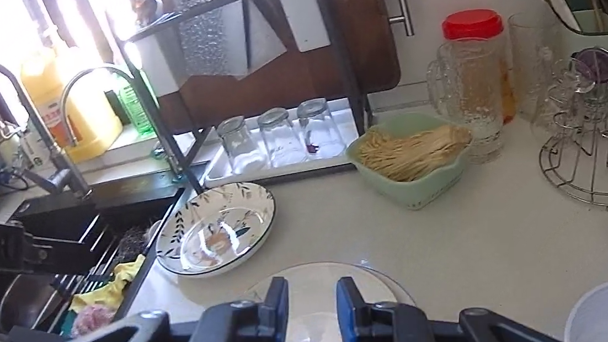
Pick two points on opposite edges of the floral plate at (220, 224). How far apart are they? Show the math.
Physical size ≈ 17.9 cm
Edge pixels: (171, 271), (264, 188)
Size in pixels = √((264 - 171)² + (271 - 188)²) = 125 px
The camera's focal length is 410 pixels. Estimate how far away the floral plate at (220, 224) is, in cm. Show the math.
Distance = focal length · physical size / size in pixels = 410 · 17.9 / 125 = 58.7 cm
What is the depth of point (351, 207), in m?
0.540
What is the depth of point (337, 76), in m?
0.606
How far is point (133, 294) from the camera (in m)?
0.530
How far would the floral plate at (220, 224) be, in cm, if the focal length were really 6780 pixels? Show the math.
Distance = focal length · physical size / size in pixels = 6780 · 17.9 / 125 = 970.9 cm
